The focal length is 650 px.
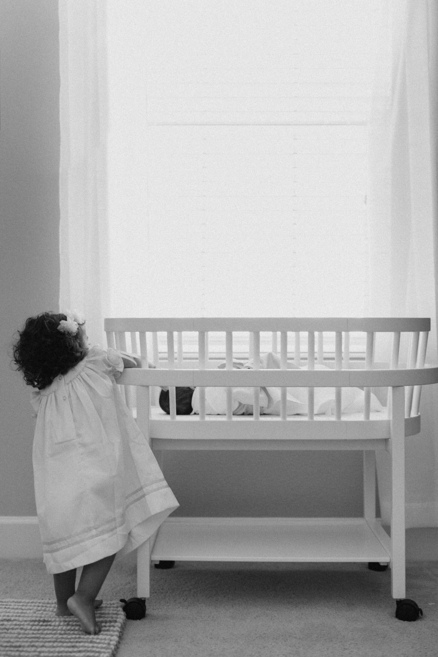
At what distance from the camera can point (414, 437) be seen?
1.88 metres

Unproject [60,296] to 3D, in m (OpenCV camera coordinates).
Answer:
(-0.46, -0.09, 1.89)

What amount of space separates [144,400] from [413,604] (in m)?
0.76

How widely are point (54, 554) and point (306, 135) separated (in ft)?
4.76

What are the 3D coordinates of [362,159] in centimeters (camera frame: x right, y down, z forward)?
(46, -55, 209)

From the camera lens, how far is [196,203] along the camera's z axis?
2.09 m

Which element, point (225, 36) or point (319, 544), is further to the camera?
point (225, 36)

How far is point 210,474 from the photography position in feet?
6.59

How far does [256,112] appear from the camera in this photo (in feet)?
6.77

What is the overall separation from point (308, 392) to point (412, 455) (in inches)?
24.5

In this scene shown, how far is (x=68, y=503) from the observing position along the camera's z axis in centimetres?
138

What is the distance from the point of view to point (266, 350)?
2088mm

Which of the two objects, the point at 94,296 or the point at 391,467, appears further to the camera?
the point at 94,296

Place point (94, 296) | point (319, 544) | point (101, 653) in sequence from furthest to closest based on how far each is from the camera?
point (94, 296) > point (319, 544) > point (101, 653)

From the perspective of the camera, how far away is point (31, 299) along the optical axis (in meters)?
2.02

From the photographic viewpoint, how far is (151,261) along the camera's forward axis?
2066mm

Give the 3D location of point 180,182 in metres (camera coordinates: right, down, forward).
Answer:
(-0.12, -0.47, 2.09)

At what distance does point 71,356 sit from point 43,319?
10 cm

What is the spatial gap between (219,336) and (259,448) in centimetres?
65

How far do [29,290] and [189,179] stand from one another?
0.62 metres

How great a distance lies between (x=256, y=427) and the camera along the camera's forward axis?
1.45 m

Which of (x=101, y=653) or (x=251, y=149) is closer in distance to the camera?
(x=101, y=653)

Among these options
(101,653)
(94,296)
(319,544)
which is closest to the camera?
(101,653)
